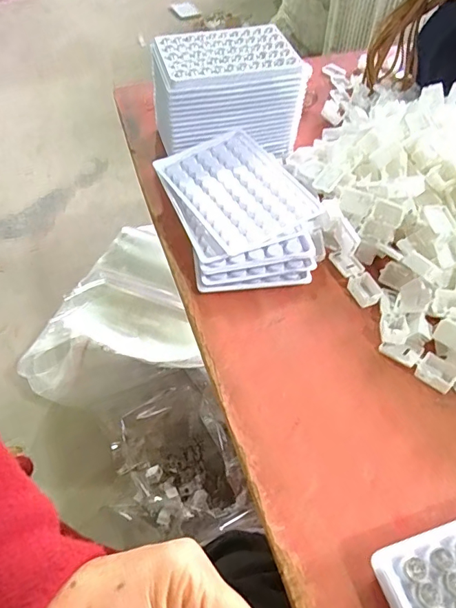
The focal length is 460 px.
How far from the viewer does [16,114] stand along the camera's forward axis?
4.645 feet

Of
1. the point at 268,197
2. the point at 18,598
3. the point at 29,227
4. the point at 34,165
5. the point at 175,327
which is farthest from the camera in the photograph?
the point at 34,165

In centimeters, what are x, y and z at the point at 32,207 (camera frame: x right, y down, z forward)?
(-49.7, -24.4, 115.9)

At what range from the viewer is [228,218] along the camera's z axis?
372mm

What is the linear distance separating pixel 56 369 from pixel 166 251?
45.0cm

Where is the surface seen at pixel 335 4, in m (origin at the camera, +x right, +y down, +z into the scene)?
(0.325, -0.903, 1.374)

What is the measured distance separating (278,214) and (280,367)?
0.412 ft

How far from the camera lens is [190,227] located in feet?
1.24

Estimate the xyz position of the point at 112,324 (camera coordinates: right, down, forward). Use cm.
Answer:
(-19.6, 3.5, 77.6)

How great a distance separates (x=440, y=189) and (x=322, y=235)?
0.335ft

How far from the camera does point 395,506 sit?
0.28 metres

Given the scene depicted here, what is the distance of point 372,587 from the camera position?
9.84 inches

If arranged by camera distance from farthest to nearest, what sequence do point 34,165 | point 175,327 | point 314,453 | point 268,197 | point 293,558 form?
point 34,165 → point 175,327 → point 268,197 → point 314,453 → point 293,558

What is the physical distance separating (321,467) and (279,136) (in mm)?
320

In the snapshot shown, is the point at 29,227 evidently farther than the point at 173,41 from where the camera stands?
Yes

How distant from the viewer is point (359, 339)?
1.148 ft

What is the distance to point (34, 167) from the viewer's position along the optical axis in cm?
121.1

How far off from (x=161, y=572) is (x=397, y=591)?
0.12m

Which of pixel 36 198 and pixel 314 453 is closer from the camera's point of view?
pixel 314 453

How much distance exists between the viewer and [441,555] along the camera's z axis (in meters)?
0.23

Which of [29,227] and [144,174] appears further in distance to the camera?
[29,227]

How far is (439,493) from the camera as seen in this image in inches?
11.12

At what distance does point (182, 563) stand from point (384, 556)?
0.371 feet
